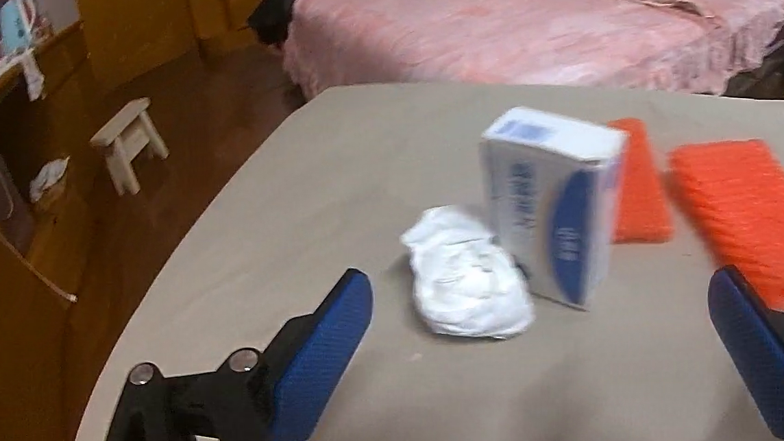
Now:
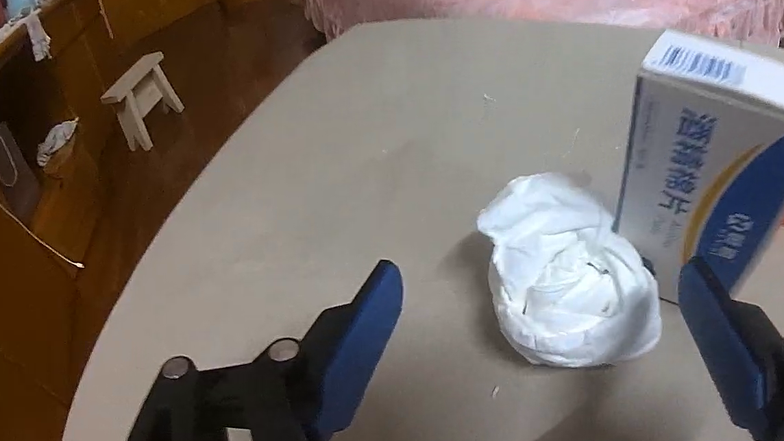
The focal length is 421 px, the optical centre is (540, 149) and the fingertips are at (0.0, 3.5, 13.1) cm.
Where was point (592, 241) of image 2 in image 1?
[477, 249]
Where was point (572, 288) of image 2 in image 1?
[461, 280]
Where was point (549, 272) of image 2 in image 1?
[447, 270]
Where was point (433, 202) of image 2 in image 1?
[382, 230]
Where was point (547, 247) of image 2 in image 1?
[446, 253]
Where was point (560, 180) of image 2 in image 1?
[458, 209]
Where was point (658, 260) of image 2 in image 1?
[525, 263]
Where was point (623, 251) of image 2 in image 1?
[500, 256]
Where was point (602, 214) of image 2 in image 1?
[484, 231]
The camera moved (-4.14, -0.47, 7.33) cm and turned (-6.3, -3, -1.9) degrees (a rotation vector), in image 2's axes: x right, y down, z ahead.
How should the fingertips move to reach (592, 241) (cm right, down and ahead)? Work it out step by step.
Match in image 1: (477, 249)
Lens distortion: small
Corrected for the turn = (477, 249) rotated by (6.3, 3, 1.9) degrees = (498, 199)
Shift in x = 498 − 592 = -94 px
Pixels from centre = 498 − 540 = -42 px
Depth = (focal length × move right − pixels from centre × move ahead) / shift = (421 × (-4.14) − (-42) × 7.33) / (-94) = (-1742.94 − (-307.86)) / (-94) = -1435.08 / (-94) = 15.3 cm
Right of the camera = (x − centre x) × depth / focal length = (592 − 540) × 15.3 / 421 = 1.9 cm
Down from the camera = (y − centre y) × depth / focal length = (241 − 149) × 15.3 / 421 = 3.3 cm
From the fingertips = (right, down, depth) − fingertips = (1.9, 3.3, 15.3) − (0.0, 3.5, 13.1) = (1.9, -0.2, 2.2) cm
Would the fingertips close on that exact spot? no
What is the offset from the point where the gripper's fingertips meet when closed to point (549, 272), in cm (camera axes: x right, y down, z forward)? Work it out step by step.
Match in image 1: (447, 270)
Lens distortion: too large to triangulate
Depth ≈ 13.9 cm
Right of the camera = (x − centre x) × depth / focal length = (549 − 540) × 13.9 / 421 = 0.3 cm
Down from the camera = (y − centre y) × depth / focal length = (272 − 149) × 13.9 / 421 = 4.1 cm
From the fingertips = (right, down, depth) − fingertips = (0.3, 4.1, 13.9) − (0.0, 3.5, 13.1) = (0.3, 0.6, 0.8) cm
Would the fingertips close on that exact spot? maybe
